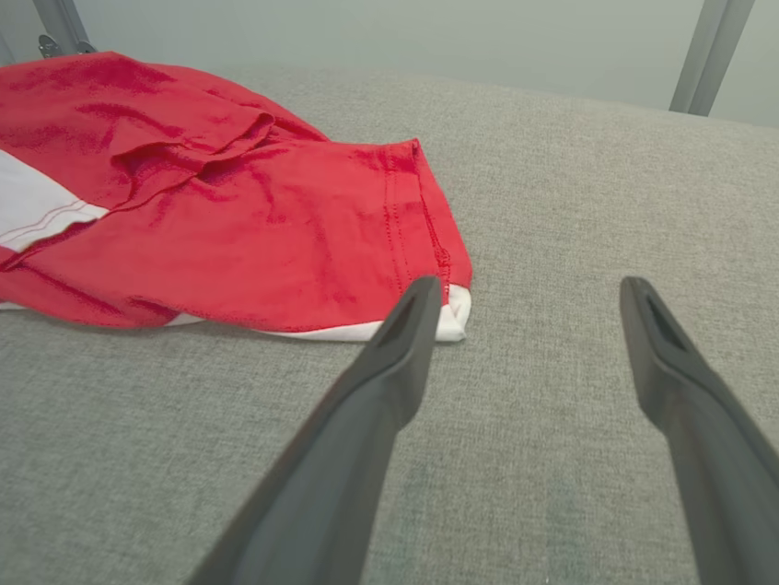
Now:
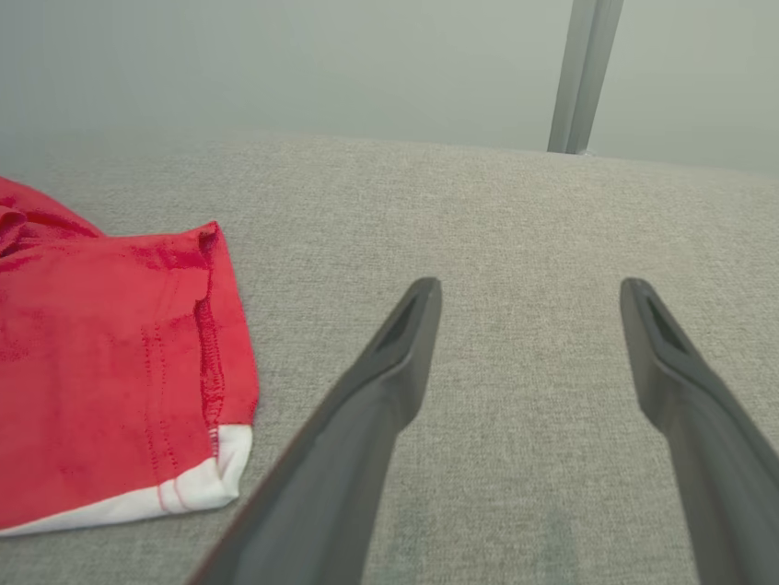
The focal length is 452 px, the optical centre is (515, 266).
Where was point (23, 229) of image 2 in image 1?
[270, 129]
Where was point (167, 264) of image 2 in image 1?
[385, 167]
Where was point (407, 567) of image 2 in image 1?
[600, 409]
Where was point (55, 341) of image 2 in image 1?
[316, 210]
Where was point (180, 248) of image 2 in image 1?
[397, 154]
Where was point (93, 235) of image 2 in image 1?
[321, 139]
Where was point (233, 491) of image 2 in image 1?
[464, 332]
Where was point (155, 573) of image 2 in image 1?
hidden
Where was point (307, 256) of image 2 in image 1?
[490, 174]
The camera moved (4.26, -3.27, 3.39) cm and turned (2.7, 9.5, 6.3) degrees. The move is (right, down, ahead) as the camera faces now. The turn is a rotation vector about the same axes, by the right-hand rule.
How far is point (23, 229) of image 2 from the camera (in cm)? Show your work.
Same point in image 1: (270, 129)
Lens distortion: too large to triangulate
Estimated depth ≈ 20.4 cm
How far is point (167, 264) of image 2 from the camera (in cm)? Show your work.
Same point in image 1: (385, 167)
Lens distortion: too large to triangulate
Estimated depth ≈ 20.7 cm
